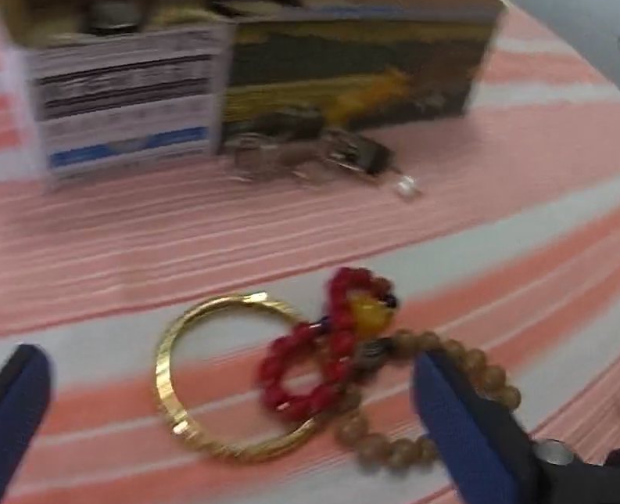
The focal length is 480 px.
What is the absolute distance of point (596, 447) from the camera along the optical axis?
0.608ft

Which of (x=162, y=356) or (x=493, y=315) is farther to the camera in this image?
(x=493, y=315)

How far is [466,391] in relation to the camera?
0.09 meters

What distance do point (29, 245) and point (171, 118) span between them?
0.278 feet

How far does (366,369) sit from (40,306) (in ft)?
0.42

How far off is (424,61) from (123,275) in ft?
0.63

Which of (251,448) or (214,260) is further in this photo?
(214,260)

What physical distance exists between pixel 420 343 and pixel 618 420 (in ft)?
0.40

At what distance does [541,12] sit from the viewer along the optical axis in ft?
5.72

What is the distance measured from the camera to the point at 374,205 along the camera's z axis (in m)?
0.24

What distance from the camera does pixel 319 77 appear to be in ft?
0.73

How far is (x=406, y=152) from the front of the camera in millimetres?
275

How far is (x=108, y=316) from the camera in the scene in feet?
0.57

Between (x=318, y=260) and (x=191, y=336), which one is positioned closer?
(x=191, y=336)

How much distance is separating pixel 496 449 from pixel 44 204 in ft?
0.66

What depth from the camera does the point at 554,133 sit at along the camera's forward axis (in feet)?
1.10

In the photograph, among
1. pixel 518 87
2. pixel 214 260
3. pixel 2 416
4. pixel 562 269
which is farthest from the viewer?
pixel 518 87

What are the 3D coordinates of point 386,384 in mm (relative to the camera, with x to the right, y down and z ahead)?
(31, 52, 185)

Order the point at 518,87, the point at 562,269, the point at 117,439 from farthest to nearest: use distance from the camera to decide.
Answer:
the point at 518,87 → the point at 562,269 → the point at 117,439

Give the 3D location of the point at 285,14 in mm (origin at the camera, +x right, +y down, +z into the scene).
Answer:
(-8, -99, 185)

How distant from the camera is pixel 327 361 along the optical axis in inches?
6.77

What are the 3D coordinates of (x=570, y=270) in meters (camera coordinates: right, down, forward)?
(0.151, 0.013, 0.250)

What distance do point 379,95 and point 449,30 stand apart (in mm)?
55
